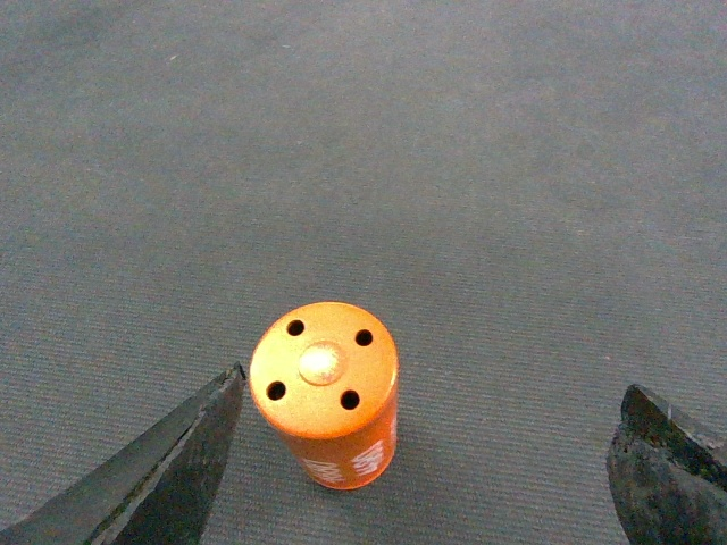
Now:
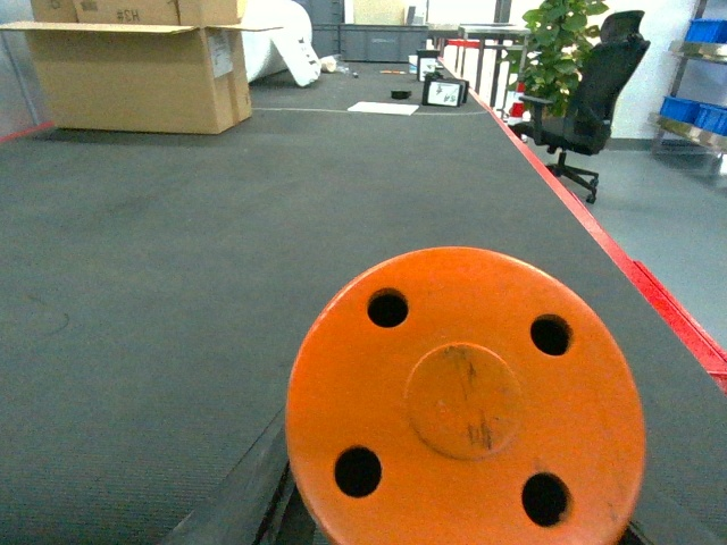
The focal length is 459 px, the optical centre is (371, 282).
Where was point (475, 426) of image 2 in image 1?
moved
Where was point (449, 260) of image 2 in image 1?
moved
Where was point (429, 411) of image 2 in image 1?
moved
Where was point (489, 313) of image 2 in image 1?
moved
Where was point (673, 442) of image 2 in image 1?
out of view
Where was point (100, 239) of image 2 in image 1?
[42, 93]
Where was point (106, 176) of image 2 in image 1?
out of view
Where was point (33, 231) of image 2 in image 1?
out of view
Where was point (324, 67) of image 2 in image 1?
out of view
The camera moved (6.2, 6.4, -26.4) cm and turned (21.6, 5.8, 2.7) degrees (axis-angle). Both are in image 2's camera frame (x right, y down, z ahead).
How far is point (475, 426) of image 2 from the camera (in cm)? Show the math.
Same point in image 1: it moved, so can't triangulate
Estimated depth ≈ 7.8 cm
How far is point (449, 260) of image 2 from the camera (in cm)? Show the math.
Same point in image 1: it moved, so can't triangulate
Estimated depth ≈ 6.9 cm
